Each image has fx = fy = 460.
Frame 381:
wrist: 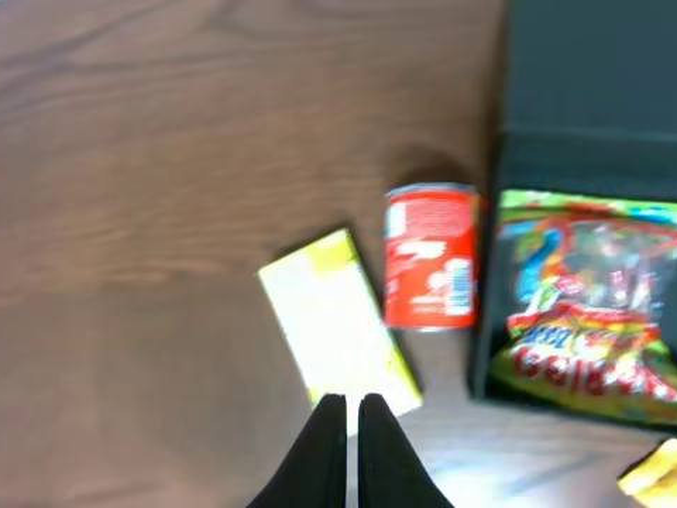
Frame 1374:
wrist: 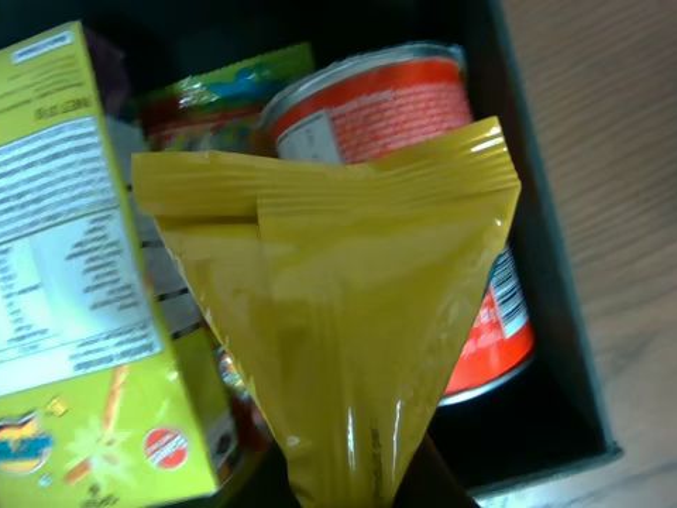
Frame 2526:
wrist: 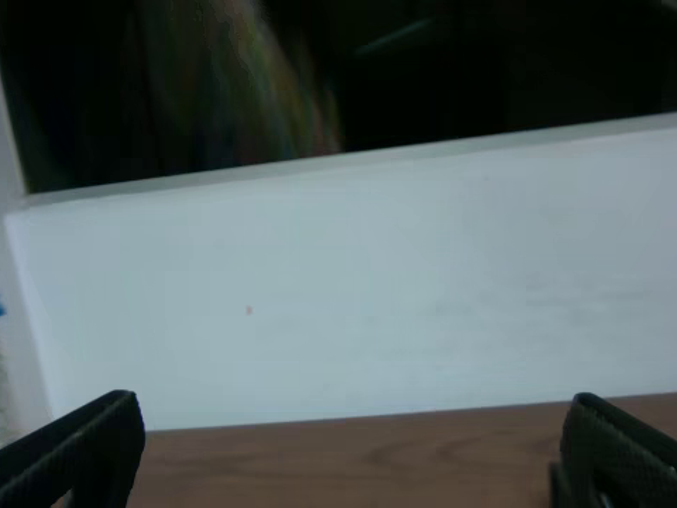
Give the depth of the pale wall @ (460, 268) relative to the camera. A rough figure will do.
0.64 m
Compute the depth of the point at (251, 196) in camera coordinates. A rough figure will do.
0.64 m
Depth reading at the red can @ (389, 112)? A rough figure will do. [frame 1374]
0.13 m
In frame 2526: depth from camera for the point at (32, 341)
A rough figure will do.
0.72 m
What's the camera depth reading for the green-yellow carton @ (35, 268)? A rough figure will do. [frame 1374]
0.14 m
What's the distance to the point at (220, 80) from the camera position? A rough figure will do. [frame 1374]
0.18 m
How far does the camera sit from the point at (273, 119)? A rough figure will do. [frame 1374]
0.14 m
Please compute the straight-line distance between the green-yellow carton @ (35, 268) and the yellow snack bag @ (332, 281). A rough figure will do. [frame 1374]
0.11 m
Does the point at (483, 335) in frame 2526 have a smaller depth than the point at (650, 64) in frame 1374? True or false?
false
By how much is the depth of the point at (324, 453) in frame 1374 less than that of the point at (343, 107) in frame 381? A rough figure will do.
0.35 m
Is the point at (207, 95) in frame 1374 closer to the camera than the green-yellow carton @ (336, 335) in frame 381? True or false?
true
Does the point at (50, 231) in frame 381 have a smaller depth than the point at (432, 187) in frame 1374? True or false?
false
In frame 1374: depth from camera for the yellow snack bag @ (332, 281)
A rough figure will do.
0.08 m
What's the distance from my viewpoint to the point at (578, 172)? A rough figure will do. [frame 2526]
0.60 m
